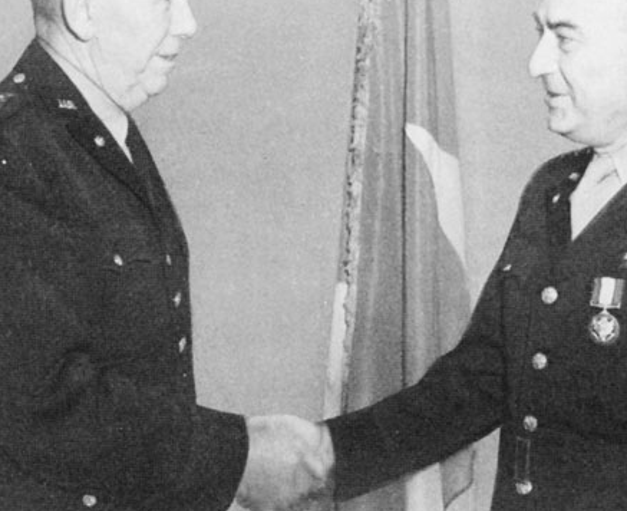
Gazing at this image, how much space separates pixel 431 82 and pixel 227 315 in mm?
629

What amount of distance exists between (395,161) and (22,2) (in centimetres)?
80

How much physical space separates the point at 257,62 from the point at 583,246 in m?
0.80

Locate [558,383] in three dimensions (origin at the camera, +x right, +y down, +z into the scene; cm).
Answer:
(42, 22, 189)

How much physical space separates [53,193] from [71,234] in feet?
0.24

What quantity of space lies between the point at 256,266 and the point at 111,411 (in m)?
0.53

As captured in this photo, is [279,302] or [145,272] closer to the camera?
[145,272]

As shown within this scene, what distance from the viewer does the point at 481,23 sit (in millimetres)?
2216

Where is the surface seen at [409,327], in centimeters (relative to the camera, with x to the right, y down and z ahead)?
(19, 15, 226)

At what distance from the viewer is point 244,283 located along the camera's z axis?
2288 millimetres

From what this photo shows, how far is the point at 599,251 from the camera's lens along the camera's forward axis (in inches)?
74.4

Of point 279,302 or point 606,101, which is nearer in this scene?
point 606,101

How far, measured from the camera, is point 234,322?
2268 mm

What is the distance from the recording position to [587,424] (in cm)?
187

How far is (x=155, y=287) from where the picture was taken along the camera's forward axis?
1927 millimetres

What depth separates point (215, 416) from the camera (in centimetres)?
208

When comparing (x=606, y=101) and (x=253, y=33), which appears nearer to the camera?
(x=606, y=101)

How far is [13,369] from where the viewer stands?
178cm

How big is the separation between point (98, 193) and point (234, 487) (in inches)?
23.0

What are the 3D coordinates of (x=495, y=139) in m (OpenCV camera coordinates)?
(0.36, -0.23, 2.21)

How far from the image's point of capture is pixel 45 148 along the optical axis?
186 cm
